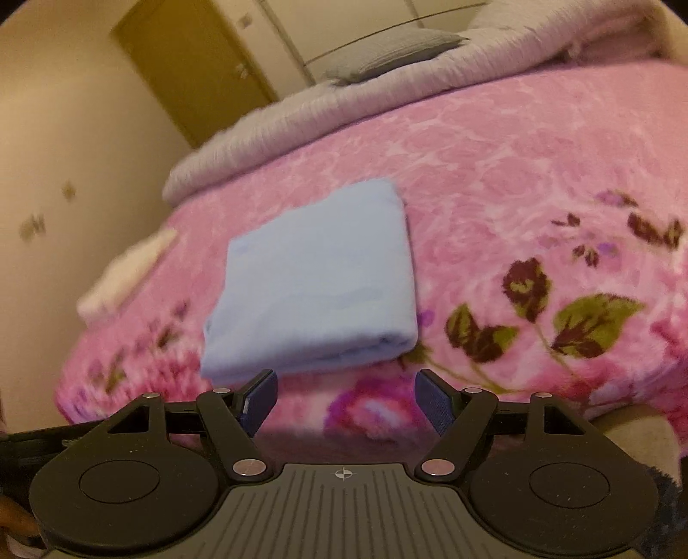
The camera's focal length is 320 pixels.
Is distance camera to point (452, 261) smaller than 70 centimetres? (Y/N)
Y.
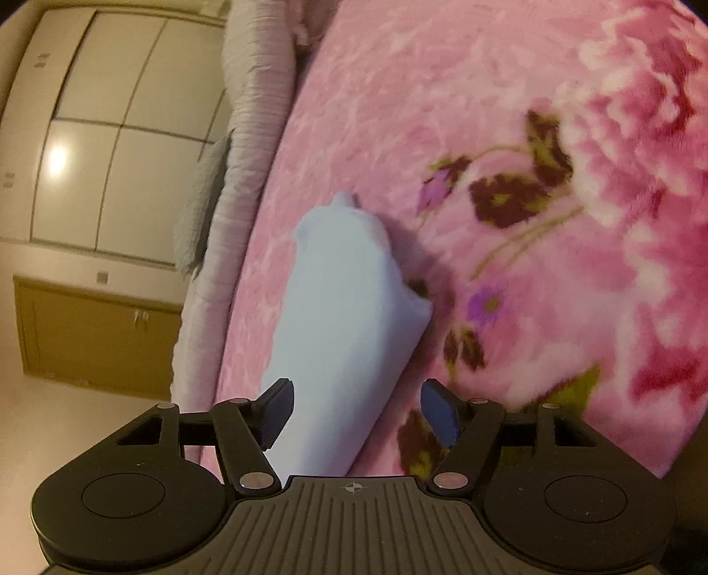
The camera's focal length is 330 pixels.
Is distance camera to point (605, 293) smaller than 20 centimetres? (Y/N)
Y.
